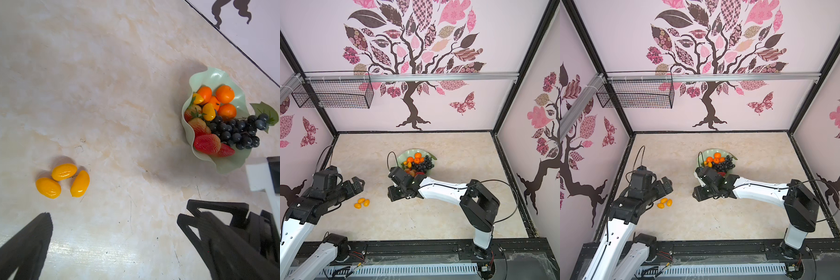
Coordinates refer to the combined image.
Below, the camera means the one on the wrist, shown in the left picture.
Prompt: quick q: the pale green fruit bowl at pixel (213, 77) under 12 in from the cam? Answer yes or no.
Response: no

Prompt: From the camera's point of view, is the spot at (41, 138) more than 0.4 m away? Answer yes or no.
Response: no

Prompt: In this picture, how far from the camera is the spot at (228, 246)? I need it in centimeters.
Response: about 7.5 cm

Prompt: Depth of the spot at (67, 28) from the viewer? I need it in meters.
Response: about 0.274 m

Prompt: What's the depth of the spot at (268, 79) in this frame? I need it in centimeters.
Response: about 65.9 cm

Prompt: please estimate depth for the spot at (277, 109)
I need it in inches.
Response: about 26.0 in

